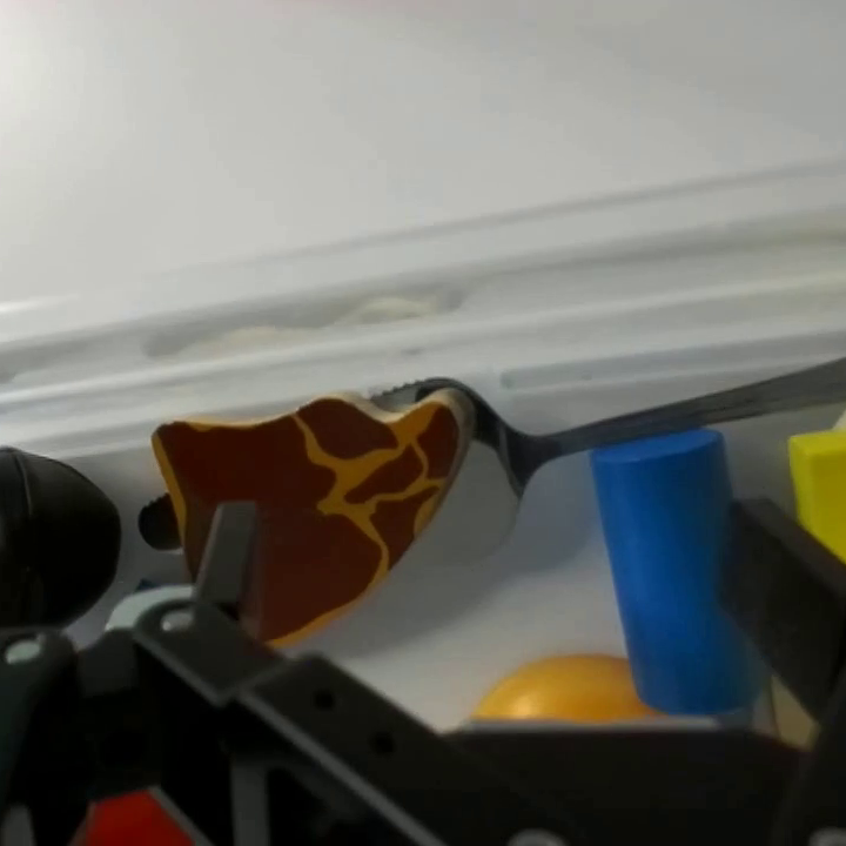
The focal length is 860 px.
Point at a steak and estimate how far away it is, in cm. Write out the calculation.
Position in the image: (320, 505)
Edge pixels: (308, 403), (342, 611)
Apparent size = sqrt((342 - 308)^2 + (611 - 403)^2) = 211 px
Real size: about 5.4 cm
Distance from the camera = focal length * real size / apparent size = 860 * 5.4 / 211 = 22.0 cm
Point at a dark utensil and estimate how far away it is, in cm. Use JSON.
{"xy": [695, 404], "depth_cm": 21.1}
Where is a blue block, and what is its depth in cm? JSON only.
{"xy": [672, 577], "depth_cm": 19.3}
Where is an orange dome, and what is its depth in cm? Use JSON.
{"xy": [566, 690], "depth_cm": 21.1}
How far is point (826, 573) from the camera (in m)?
0.128
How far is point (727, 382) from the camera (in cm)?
21.3
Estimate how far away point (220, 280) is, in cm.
24.0
